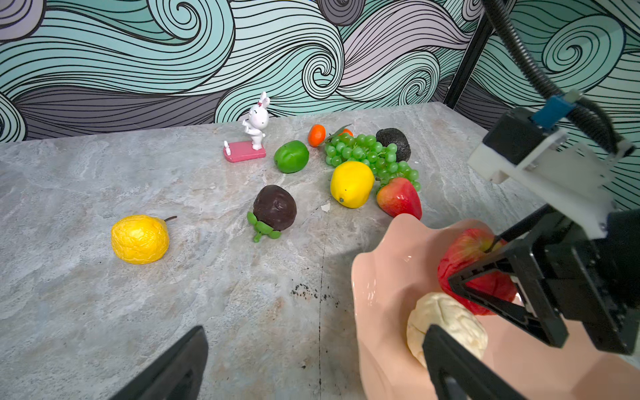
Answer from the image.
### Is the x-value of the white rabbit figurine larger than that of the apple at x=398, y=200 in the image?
No.

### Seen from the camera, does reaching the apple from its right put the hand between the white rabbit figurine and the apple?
No.

